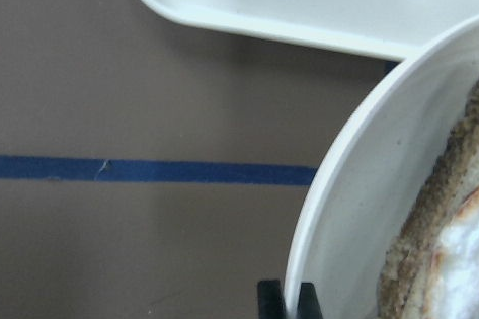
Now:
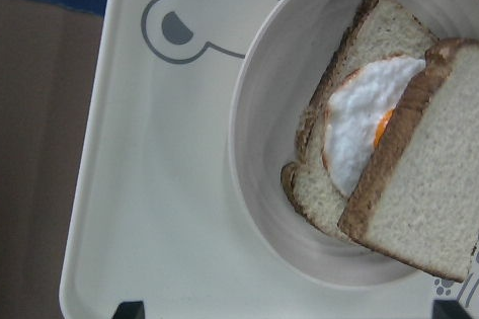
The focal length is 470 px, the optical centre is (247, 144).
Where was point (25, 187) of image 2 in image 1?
out of view
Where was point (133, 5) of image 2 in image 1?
out of view
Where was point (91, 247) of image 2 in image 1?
out of view
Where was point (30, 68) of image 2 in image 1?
out of view
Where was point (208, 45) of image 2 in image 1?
out of view
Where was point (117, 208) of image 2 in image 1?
out of view
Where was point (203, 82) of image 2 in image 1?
out of view
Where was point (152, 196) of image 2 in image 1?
out of view
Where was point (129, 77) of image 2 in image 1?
out of view
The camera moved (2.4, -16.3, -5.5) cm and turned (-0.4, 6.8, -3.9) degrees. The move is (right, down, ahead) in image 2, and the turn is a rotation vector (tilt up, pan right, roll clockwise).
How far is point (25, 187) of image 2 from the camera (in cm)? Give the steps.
Match in image 1: out of view, so can't triangulate
Depth by eye ≈ 22.6 cm
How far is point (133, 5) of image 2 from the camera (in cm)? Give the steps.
Match in image 1: out of view, so can't triangulate
Depth by eye ≈ 22.6 cm
